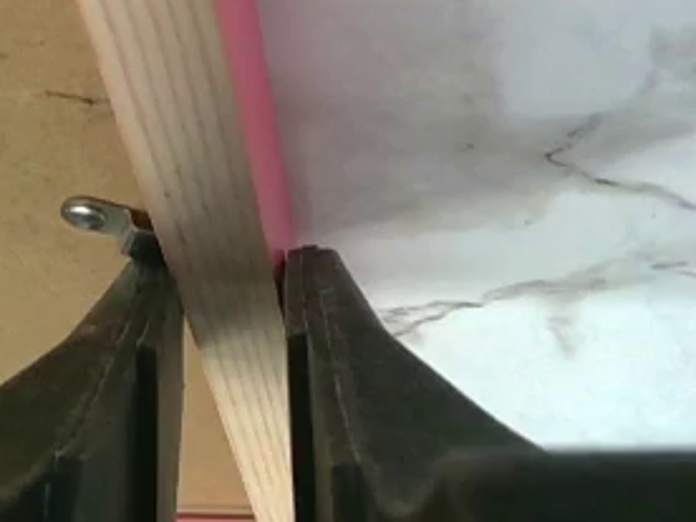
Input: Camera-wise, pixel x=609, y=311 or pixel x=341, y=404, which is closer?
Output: pixel x=341, y=404
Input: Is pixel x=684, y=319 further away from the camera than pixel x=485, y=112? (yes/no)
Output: yes
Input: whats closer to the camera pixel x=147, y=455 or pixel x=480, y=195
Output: pixel x=147, y=455
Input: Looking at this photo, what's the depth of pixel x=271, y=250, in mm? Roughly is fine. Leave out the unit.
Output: 136
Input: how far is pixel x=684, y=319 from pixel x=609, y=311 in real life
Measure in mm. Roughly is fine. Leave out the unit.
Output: 13
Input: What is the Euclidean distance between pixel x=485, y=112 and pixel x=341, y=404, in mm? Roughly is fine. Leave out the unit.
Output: 60
